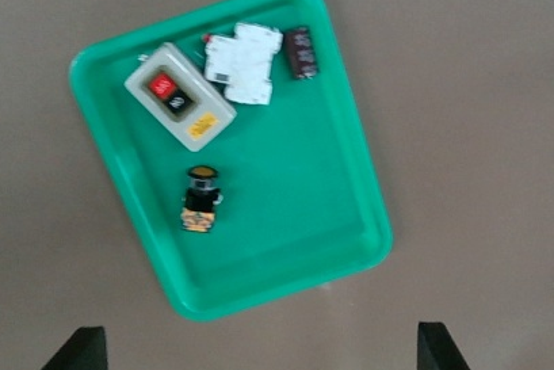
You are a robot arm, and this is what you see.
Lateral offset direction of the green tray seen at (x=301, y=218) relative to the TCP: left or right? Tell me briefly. Hmm, right.
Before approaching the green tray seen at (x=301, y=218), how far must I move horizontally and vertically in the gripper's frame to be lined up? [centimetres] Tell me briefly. Shift 1.3 centimetres right and 7.1 centimetres down.
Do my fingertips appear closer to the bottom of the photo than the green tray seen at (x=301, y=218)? Yes.
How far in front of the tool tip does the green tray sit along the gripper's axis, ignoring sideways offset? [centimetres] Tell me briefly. 43.2 centimetres along the approach axis.
